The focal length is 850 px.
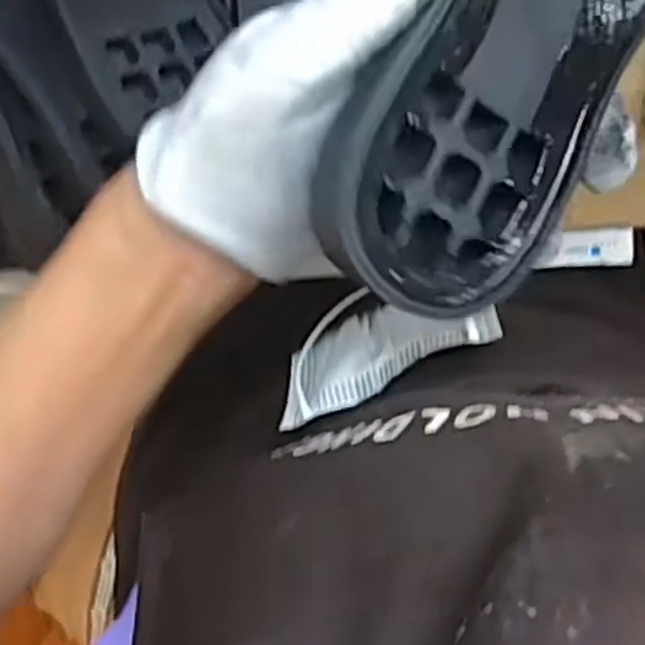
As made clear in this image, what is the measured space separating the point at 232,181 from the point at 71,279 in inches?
2.78

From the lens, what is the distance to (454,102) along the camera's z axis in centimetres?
19.8

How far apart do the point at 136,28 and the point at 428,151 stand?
0.169 meters

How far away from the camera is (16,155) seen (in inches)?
13.28

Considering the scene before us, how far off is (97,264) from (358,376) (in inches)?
4.70

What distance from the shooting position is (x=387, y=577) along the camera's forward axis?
0.652 feet

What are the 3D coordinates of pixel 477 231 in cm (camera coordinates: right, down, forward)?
(3.9, -2.3, 21.0)

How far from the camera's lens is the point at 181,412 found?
41.8 centimetres

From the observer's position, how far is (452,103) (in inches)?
7.80

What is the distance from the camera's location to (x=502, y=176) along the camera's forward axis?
20.8 cm

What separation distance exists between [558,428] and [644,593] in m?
0.062

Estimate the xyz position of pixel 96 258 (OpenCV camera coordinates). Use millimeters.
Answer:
(-65, -20, 262)

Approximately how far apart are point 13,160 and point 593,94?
0.741 ft

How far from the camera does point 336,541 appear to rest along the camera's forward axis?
21.3cm

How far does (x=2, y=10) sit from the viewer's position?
0.323 m

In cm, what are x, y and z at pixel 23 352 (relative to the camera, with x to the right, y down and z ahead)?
(-8.6, 0.7, 27.2)

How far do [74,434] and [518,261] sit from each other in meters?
0.157

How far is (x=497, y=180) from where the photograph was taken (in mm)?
208
